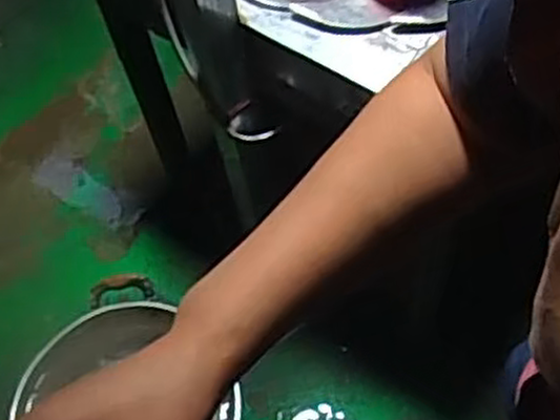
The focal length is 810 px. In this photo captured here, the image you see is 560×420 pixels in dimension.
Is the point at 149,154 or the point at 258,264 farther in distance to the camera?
the point at 149,154

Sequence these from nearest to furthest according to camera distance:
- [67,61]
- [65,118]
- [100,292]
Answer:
[100,292], [65,118], [67,61]

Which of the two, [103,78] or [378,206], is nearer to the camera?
[378,206]

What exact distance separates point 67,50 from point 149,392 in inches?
66.99

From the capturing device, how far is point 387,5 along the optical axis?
89.7 cm

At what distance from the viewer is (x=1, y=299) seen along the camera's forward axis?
1.523 meters

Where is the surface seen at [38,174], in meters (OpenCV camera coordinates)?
(-0.483, -0.072, 1.650)

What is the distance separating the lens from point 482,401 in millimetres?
1326

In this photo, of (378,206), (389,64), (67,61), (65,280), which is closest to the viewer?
(378,206)

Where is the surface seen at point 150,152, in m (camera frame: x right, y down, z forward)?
(-0.259, -0.116, 1.636)

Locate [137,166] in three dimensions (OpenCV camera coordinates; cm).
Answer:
(-28.5, -8.8, 163.2)

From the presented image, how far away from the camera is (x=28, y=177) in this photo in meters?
1.649

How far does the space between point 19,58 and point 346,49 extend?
1.253 metres

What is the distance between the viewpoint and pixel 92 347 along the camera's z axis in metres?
1.286

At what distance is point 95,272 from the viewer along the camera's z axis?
5.114 ft

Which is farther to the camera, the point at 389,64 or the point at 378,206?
the point at 389,64

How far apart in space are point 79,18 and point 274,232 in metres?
1.711

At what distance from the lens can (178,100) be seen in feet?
5.287

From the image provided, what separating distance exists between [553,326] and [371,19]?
663 millimetres

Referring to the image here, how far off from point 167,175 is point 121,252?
17.5 cm

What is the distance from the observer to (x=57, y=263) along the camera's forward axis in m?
1.559

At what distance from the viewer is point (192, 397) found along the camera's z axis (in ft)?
1.221

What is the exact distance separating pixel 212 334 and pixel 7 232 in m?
1.284
